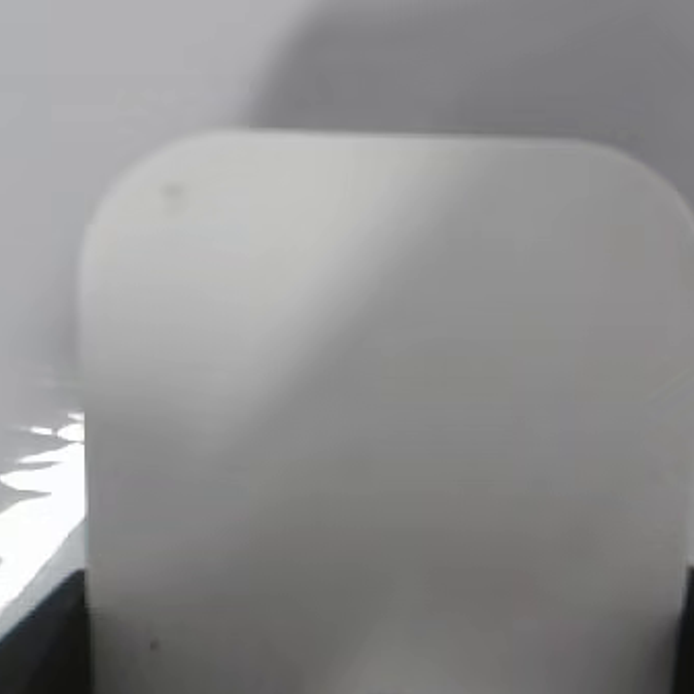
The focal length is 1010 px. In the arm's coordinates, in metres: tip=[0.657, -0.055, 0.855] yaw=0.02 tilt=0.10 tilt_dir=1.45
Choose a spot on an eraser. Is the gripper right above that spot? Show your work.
Eraser: at (392, 476)
Going straight down, the gripper lands at: (375, 629)
Gap right in the image: about 0.001 m
Gap up in the image: about 0.025 m
Image right, in the arm's axes = (cos(yaw), sin(yaw)) = (cos(0.02), sin(0.02)) = (1.000, 0.020)
Image up, in the arm's axes = (-sin(yaw), cos(yaw)) = (-0.020, 1.000)
Move = gap right * image right + gap up * image up = 0.001 * (1.000, 0.020) + 0.025 * (-0.020, 1.000) = (0.001, 0.025) m
Target = tip + move = (0.657, -0.055) + (0.001, 0.025) = (0.658, -0.030) m
Length of the move = sqrt(0.001^2 + 0.025^2) = 0.025 m
Lined up (within 0.02 m)? 0.025 >= 0.02, so no
